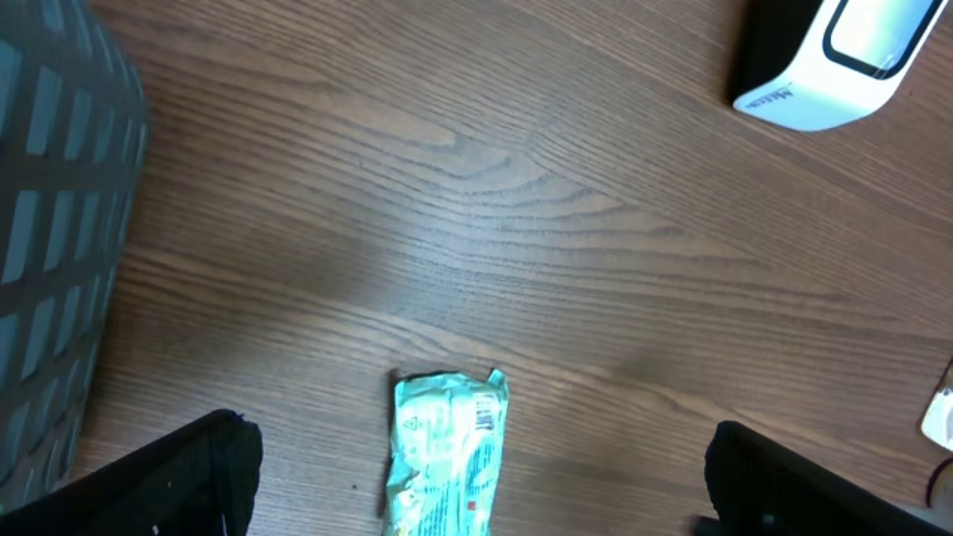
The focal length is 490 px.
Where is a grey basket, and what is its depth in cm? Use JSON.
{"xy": [75, 128], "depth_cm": 15.7}
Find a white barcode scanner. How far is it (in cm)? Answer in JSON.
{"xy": [831, 49], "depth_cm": 29.9}
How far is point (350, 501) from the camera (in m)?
0.32
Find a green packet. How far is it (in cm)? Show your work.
Location: (448, 431)
Edges: (392, 448), (501, 458)
Apparent size = √((501 - 392)² + (458 - 448)²) = 109 px
Actual size ≈ 7.1 cm
Distance from the camera = focal length × actual size / apparent size = 490 × 7.1 / 109 = 31.9 cm
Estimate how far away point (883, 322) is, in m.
0.44
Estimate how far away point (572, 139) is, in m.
0.33
